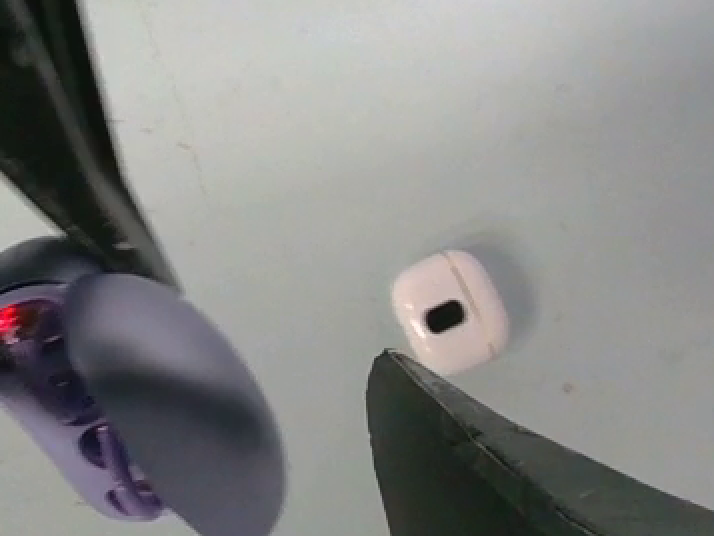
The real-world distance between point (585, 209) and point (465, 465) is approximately 356 millimeters.
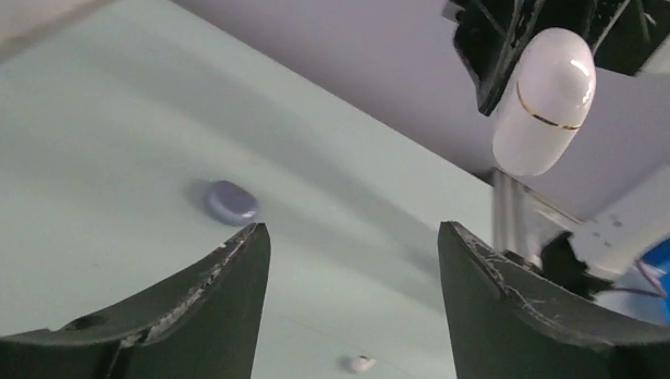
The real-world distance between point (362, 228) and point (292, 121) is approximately 205 millimeters.
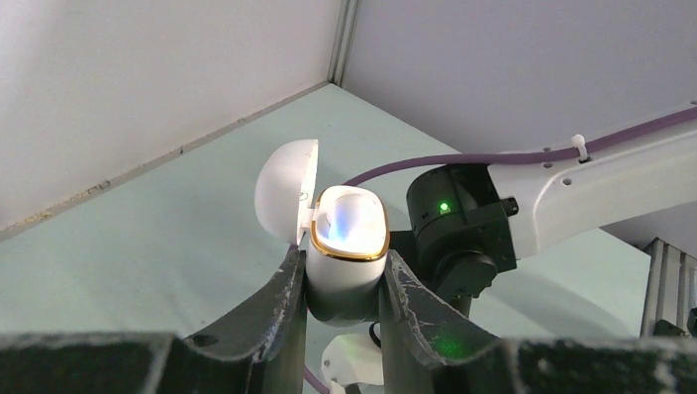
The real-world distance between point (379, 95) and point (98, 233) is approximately 635 millimeters.
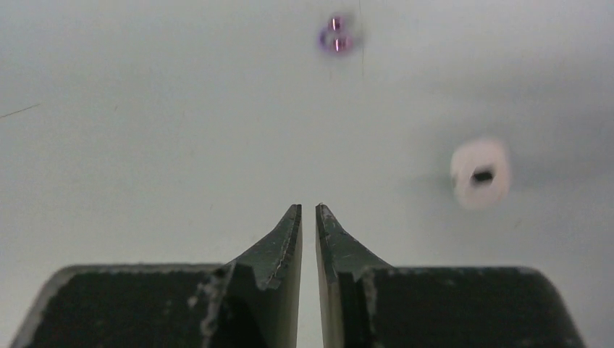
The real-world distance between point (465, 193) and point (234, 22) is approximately 223 millimeters.
